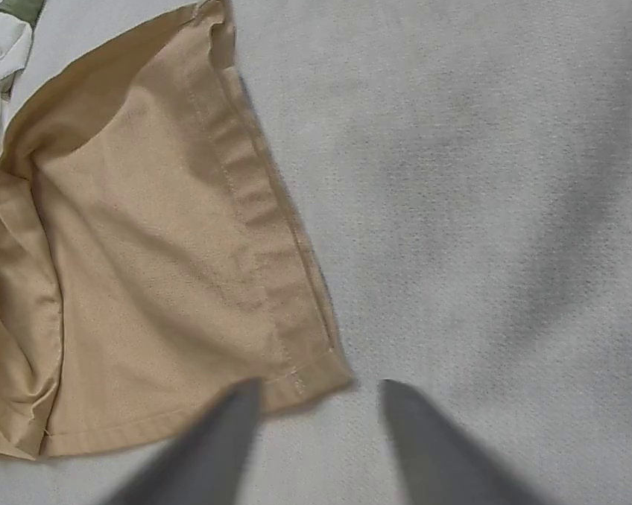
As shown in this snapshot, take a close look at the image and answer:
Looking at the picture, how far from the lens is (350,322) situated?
151mm

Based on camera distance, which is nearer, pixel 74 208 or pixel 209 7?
pixel 209 7

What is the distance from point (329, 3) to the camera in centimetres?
17.1

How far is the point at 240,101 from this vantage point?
18.1 centimetres

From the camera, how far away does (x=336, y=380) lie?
147 millimetres

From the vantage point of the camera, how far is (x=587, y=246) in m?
0.113

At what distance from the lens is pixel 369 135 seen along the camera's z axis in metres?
0.155

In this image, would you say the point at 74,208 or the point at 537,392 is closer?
the point at 537,392

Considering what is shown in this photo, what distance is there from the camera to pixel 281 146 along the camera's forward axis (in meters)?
0.174

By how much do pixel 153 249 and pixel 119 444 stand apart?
11.2 centimetres

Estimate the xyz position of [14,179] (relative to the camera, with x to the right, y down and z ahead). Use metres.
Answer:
(-0.218, -0.044, 0.232)

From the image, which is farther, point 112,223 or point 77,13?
point 77,13

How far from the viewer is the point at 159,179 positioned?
19.4 centimetres

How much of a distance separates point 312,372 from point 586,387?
3.88 inches

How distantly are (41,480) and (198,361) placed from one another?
19.4 centimetres

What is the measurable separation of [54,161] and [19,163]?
0.113ft

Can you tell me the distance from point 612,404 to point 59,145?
323mm

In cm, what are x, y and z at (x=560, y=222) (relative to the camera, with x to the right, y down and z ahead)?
(8.2, -0.8, 11.7)

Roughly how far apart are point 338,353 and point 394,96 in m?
0.107

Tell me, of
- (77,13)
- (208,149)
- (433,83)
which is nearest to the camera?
(433,83)

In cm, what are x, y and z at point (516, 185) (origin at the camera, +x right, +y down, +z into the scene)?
(7.2, -2.2, 12.6)

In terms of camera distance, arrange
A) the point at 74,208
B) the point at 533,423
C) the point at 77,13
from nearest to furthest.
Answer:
the point at 533,423 < the point at 74,208 < the point at 77,13

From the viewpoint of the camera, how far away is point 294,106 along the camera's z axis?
173mm
